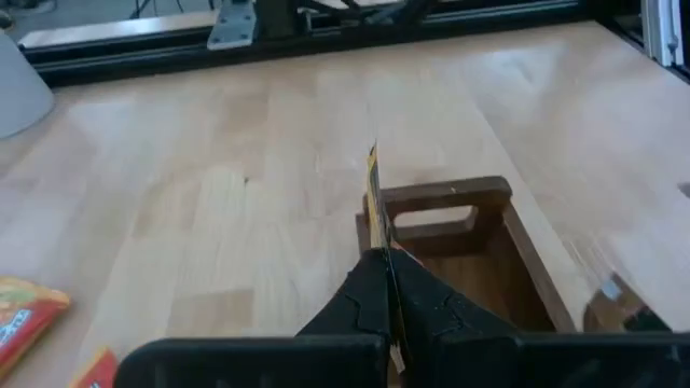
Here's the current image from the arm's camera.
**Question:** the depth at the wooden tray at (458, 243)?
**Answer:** 19.4 centimetres

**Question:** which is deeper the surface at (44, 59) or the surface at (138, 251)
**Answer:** the surface at (44, 59)

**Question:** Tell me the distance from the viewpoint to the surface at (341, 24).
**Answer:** 39.9 centimetres

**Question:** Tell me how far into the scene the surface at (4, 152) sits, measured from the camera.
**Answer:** 31.5 centimetres

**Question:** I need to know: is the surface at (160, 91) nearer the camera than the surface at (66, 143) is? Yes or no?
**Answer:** no

